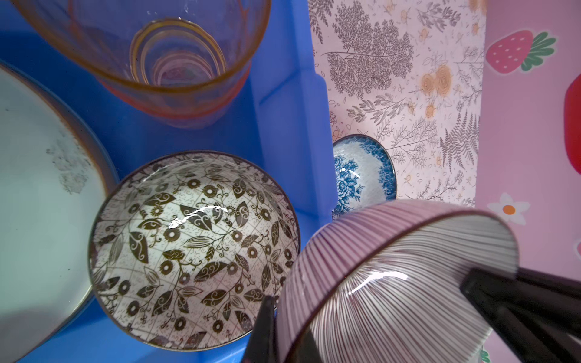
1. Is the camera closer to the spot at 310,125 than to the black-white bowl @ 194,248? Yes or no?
yes
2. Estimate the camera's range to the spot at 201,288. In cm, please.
around 16.0 cm
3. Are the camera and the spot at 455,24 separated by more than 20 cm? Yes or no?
yes
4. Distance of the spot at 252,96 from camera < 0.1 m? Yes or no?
no
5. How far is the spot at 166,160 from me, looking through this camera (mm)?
around 108 mm
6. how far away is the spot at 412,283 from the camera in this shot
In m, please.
around 0.121 m
